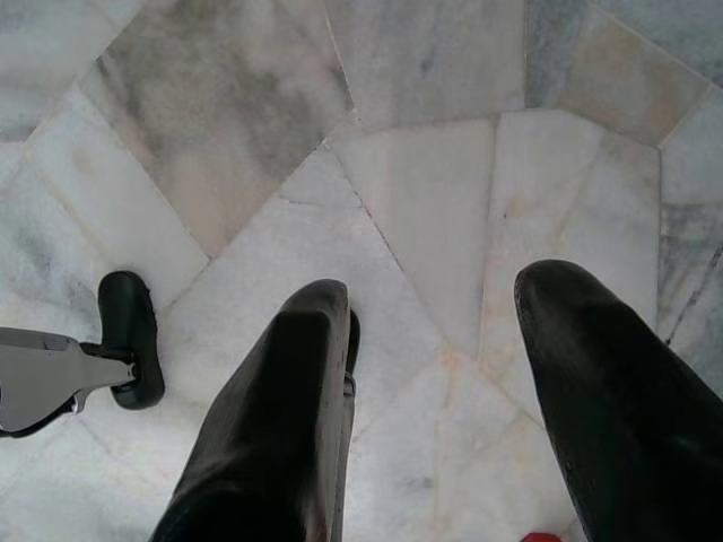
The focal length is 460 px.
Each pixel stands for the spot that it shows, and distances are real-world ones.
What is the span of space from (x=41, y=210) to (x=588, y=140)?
2.488 ft

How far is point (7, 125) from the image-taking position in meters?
0.622

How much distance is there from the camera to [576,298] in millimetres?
80

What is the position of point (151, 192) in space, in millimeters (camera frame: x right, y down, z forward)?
(-290, -100, 622)

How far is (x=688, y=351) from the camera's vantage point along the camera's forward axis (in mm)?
635

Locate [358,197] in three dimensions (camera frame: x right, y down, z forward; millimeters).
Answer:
(-7, -93, 620)

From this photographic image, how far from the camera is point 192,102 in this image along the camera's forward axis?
61.7 cm

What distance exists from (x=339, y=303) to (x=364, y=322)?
1.789ft

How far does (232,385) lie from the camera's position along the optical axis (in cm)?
6.5

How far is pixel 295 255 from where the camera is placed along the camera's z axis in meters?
0.623

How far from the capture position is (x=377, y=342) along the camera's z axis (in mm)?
630

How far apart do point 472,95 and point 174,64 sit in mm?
406

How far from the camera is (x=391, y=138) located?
0.618 meters

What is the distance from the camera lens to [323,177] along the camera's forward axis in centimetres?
61.9

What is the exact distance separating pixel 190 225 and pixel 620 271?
59.7 cm

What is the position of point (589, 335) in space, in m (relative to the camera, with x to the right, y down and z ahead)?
(0.035, 0.011, 0.072)

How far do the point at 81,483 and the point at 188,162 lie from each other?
1.570 ft

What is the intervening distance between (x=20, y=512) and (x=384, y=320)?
1.914 ft
